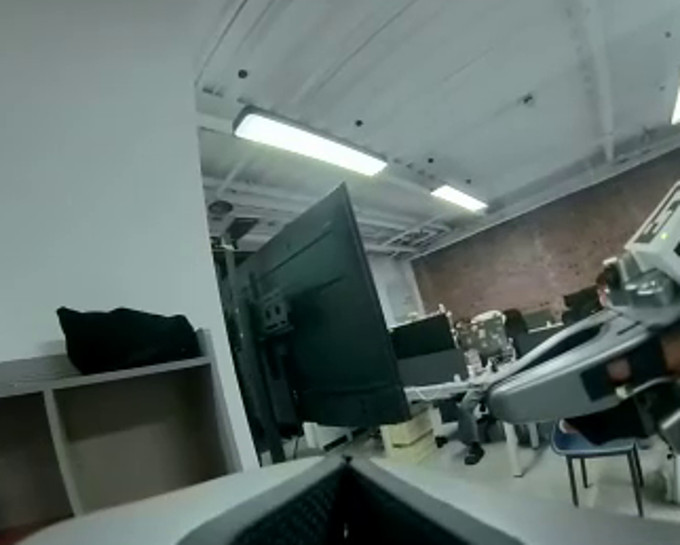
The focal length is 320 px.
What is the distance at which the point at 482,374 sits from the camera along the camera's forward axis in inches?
85.22

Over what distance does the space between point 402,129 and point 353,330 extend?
237.9 centimetres

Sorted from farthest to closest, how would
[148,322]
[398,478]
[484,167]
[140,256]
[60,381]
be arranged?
1. [484,167]
2. [140,256]
3. [148,322]
4. [60,381]
5. [398,478]

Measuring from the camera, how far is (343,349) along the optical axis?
0.93m

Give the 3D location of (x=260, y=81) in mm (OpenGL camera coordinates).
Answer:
(-498, 1226, -1866)

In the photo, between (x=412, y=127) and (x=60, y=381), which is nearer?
(x=60, y=381)

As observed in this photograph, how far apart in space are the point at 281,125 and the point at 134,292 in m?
1.40

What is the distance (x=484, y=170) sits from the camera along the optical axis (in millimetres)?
3729

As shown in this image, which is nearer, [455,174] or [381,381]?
[381,381]

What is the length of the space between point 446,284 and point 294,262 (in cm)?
465.7

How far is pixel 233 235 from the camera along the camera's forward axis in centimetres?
129.9

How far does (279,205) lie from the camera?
10.401ft

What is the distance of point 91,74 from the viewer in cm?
61.2

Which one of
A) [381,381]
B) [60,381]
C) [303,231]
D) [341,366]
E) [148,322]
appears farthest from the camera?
[303,231]

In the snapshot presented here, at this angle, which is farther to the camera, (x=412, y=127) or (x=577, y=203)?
(x=577, y=203)

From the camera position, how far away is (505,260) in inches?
184.92

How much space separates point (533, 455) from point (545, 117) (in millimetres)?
3176

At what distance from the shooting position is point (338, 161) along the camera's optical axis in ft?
7.05

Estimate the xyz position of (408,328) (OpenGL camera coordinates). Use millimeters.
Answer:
(592, -478, -2665)

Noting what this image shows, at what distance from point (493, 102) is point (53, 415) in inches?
128.88

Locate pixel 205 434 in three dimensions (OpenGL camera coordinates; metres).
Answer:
(-0.258, -0.305, -0.533)

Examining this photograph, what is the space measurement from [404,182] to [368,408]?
109.35 inches

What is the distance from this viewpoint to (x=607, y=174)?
371.9cm
